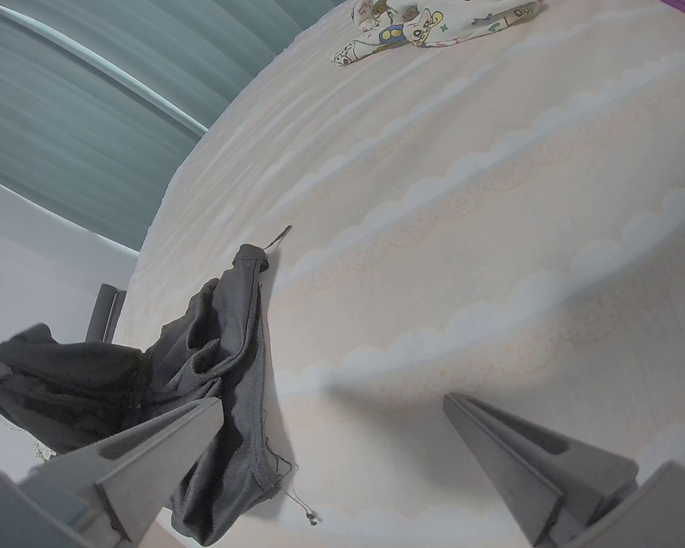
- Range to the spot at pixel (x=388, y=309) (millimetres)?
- about 122 millimetres
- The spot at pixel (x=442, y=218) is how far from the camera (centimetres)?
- about 12 centimetres
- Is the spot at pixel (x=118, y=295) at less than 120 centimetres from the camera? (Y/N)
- N
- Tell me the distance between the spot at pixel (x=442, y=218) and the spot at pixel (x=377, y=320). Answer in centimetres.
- about 6 centimetres
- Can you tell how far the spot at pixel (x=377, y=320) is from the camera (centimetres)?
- about 12 centimetres
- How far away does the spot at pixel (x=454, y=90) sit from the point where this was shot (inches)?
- about 6 inches
